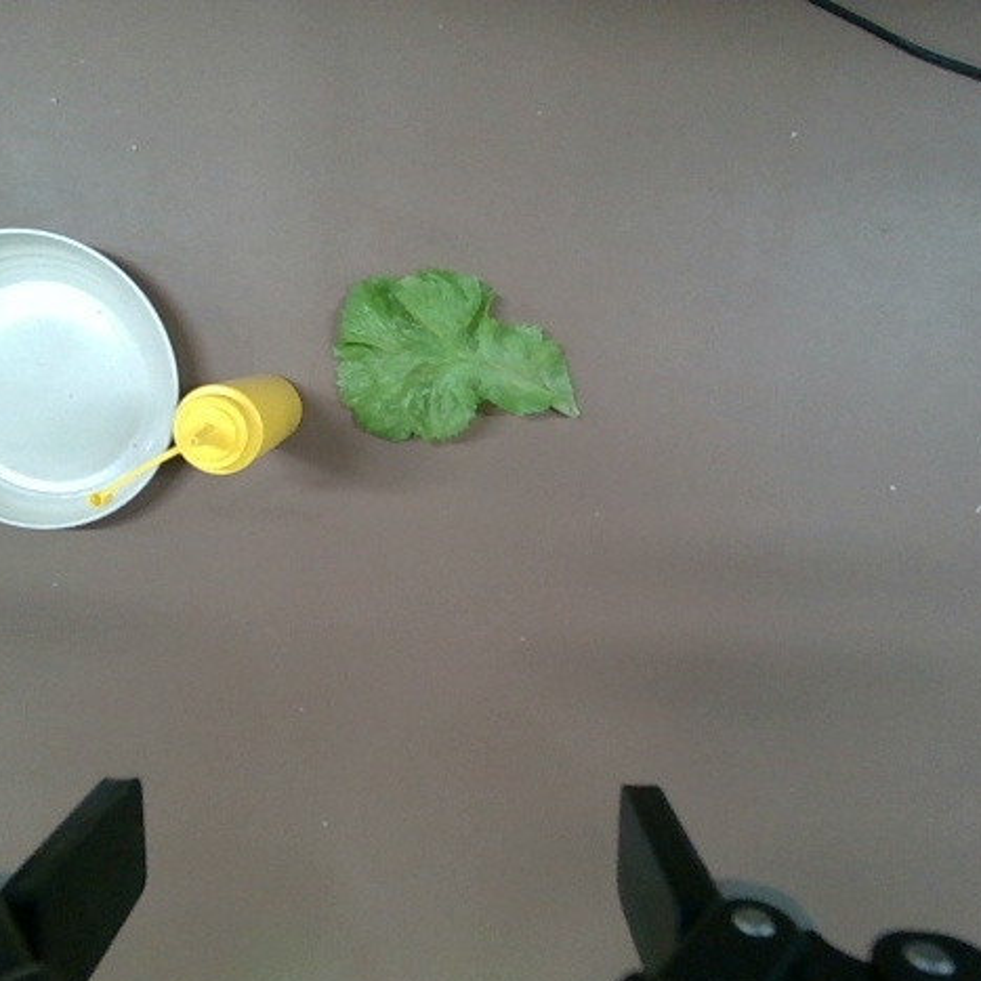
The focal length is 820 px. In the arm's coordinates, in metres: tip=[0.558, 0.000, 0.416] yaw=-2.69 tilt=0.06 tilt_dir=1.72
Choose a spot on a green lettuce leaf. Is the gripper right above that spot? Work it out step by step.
Green lettuce leaf: at (448, 358)
Spot straight below the gripper: (430, 492)
Gap right in the image ≈ 0.014 m
Gap up in the image ≈ 0.092 m
Image right, in the arm's axes = (cos(yaw), sin(yaw)) = (cos(-2.69), sin(-2.69)) = (-0.900, -0.436)
Image up, in the arm's axes = (-sin(yaw), cos(yaw)) = (0.436, -0.900)
Move = gap right · image right + gap up · image up = 0.014 · (-0.900, -0.436) + 0.092 · (0.436, -0.900) = (0.028, -0.089) m
New position = tip + move = (0.558, 0.000) + (0.028, -0.089) = (0.586, -0.089) m
Length of the move = √(0.028² + (-0.089)²) = 0.093 m
Lined up (within 0.02 m)? 0.093 ≥ 0.02, so no
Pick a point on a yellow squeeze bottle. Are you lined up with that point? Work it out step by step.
Yellow squeeze bottle: at (238, 427)
Spot straight below the gripper: (430, 492)
Gap right in the image ≈ -0.095 m
Gap up in the image ≈ 0.057 m
Image right, in the arm's axes = (cos(yaw), sin(yaw)) = (cos(-2.69), sin(-2.69)) = (-0.900, -0.436)
Image up, in the arm's axes = (-sin(yaw), cos(yaw)) = (0.436, -0.900)
Move = gap right · image right + gap up · image up = -0.095 · (-0.900, -0.436) + 0.057 · (0.436, -0.900) = (0.110, -0.010) m
New position = tip + move = (0.558, 0.000) + (0.110, -0.010) = (0.668, -0.010) m
Length of the move = √(0.110² + (-0.010)²) = 0.110 m
Lined up (within 0.02 m)? 0.110 ≥ 0.02, so no
